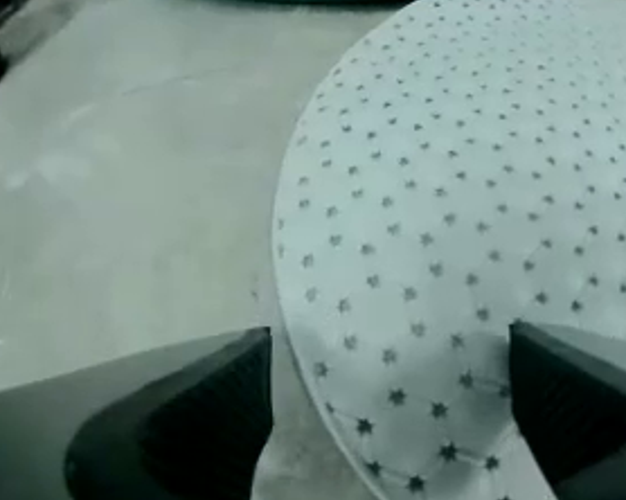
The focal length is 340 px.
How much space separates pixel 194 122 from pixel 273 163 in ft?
0.203

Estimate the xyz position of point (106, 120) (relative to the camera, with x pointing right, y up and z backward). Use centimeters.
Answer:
(-13.6, 7.5, -20.2)

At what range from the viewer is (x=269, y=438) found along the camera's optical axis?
0.111 meters

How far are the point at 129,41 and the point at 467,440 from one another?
0.354 meters

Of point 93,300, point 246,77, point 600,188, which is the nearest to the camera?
point 600,188

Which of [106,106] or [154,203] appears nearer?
[154,203]

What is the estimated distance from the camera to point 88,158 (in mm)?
187

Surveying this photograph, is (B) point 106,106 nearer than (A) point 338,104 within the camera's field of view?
No

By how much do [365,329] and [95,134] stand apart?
0.646ft

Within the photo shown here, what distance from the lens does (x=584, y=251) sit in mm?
109

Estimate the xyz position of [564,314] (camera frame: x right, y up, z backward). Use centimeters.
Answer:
(9.1, -2.9, -10.8)

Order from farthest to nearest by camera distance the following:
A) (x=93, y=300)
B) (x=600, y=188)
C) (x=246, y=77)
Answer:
(x=246, y=77) → (x=93, y=300) → (x=600, y=188)

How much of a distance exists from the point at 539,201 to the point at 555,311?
45 millimetres

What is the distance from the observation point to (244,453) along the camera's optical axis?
0.111m

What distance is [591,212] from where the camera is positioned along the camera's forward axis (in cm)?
11.0

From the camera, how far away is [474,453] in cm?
11.0

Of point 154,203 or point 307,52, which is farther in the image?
point 307,52

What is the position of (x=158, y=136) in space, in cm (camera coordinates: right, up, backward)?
(-9.0, 6.0, -18.6)

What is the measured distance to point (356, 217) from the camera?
0.135 metres

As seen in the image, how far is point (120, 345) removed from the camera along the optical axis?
0.133m

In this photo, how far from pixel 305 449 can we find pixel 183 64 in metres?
0.237

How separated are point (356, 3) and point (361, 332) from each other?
0.238 metres

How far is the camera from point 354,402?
0.401ft
